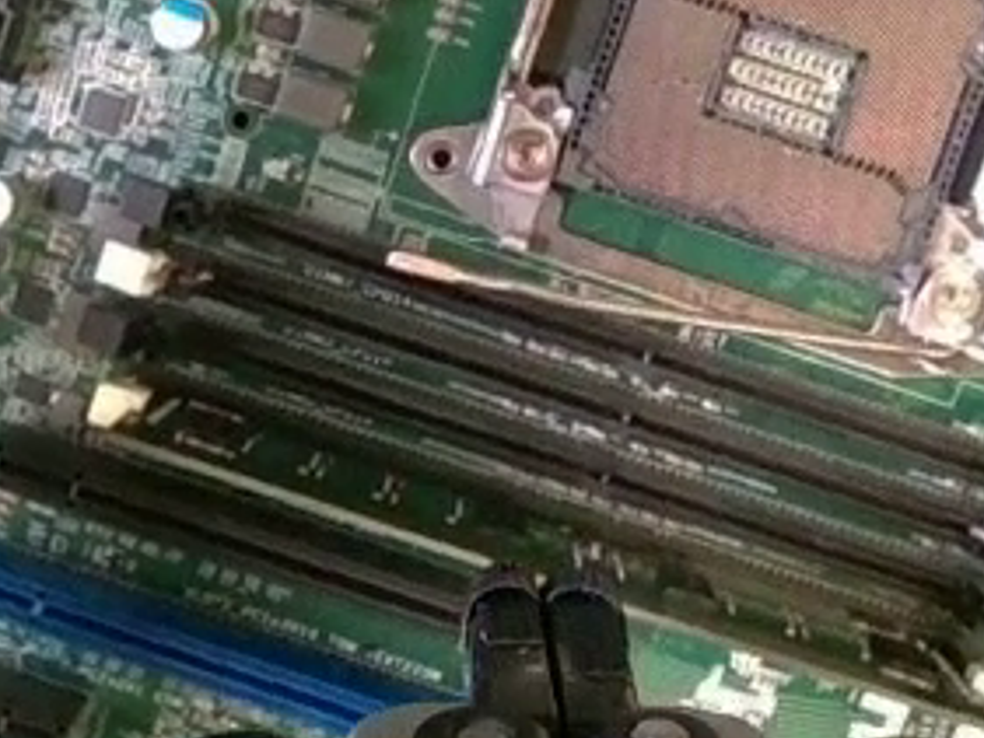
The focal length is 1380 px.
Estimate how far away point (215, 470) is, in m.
0.193
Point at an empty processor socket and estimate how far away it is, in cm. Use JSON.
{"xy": [796, 75], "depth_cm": 21.6}
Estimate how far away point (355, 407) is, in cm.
21.9
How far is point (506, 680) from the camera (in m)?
0.127
